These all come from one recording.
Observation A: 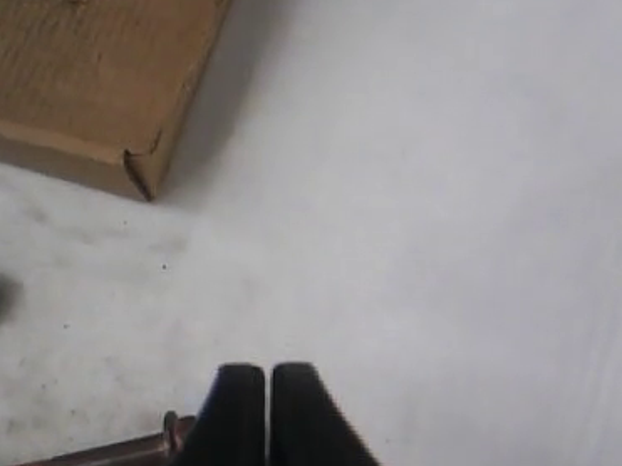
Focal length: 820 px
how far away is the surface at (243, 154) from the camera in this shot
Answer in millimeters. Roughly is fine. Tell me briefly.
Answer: Maybe 284 mm.
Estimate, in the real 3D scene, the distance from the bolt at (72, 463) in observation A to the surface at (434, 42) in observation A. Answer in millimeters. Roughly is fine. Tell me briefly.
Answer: Around 188 mm.
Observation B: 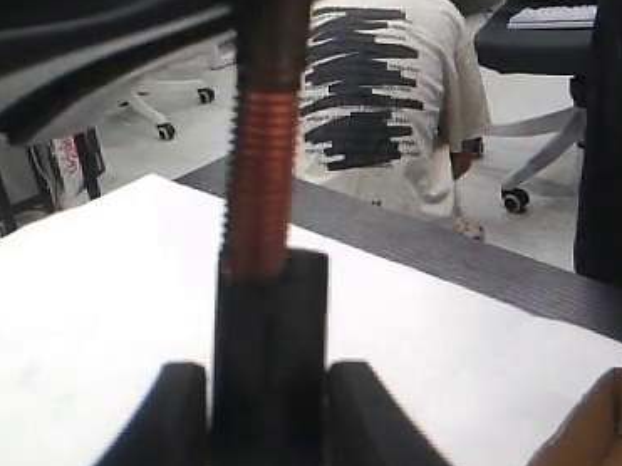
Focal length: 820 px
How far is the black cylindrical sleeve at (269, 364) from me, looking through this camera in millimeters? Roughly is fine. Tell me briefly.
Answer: Looks like 114 mm.
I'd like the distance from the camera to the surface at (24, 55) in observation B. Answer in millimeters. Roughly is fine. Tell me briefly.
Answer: The depth is 101 mm.
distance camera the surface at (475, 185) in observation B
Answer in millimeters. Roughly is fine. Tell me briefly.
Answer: 2311 mm.
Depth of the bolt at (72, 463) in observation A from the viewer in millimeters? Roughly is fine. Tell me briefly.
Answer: Roughly 241 mm from the viewpoint.
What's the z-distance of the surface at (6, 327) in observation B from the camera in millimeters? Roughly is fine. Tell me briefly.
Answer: Its depth is about 582 mm.
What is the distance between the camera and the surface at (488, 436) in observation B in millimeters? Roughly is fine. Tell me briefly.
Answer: It's roughly 437 mm from the lens.
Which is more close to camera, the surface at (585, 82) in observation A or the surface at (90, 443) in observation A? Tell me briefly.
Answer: The surface at (90, 443) in observation A, by the look of it.
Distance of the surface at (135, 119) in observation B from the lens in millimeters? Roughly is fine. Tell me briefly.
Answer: 3074 mm, roughly.
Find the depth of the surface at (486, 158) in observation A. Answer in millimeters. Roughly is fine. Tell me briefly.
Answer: About 284 mm.
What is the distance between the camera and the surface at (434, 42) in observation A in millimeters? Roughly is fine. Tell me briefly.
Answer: Close to 299 mm.
